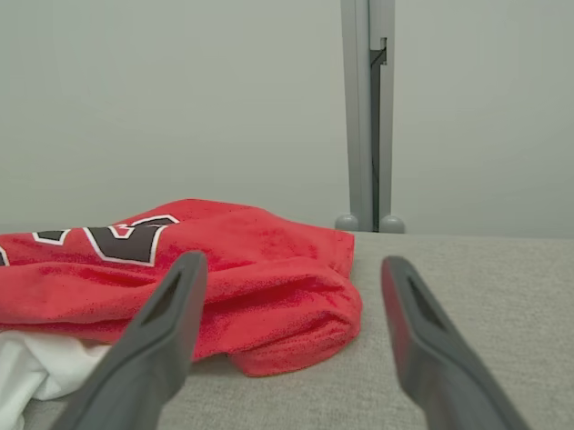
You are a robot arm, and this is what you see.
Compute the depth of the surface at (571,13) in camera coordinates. 20.1 in
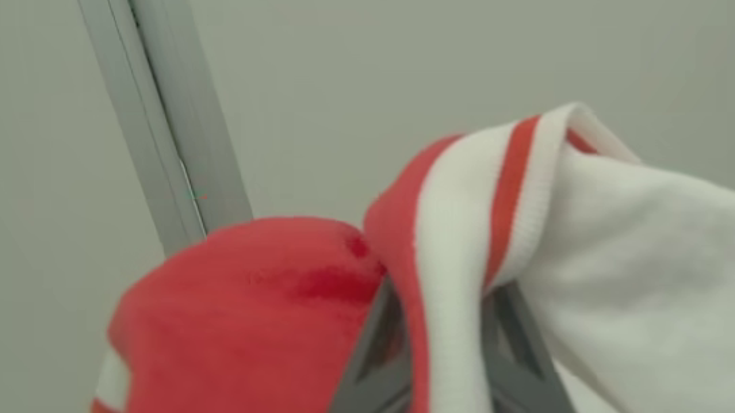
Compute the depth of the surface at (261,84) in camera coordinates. 20.2 in
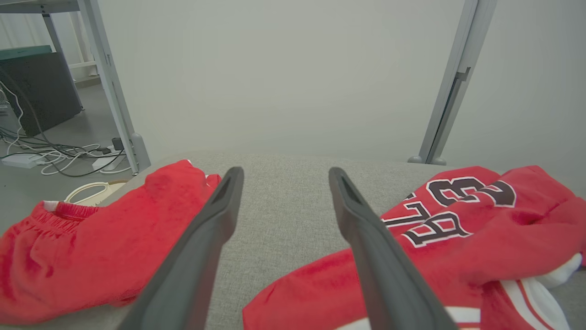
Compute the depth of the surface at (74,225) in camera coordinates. 8.8 in
